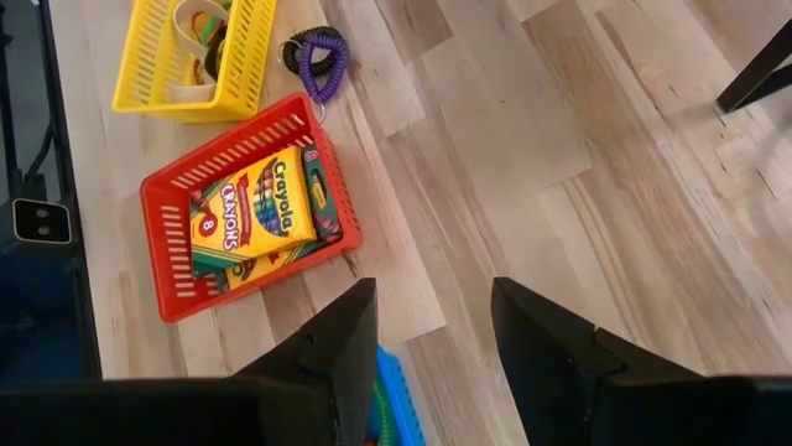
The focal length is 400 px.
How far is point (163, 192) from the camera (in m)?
0.311
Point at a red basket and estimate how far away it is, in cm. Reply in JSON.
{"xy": [285, 125], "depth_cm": 28.9}
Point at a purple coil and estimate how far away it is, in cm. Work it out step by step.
Pixel: (317, 41)
Opposite edges: (299, 63), (342, 74)
Apparent span = sqrt((342 - 299)^2 + (74 - 63)^2) = 44 px
True span: about 3.6 cm
Depth = focal length * true span / apparent span = 400 * 3.6 / 44 = 32.7 cm
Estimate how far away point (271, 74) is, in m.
0.357
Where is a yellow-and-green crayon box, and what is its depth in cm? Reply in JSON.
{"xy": [251, 222], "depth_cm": 28.4}
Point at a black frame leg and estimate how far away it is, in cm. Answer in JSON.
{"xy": [760, 81], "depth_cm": 19.6}
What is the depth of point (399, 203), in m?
0.297
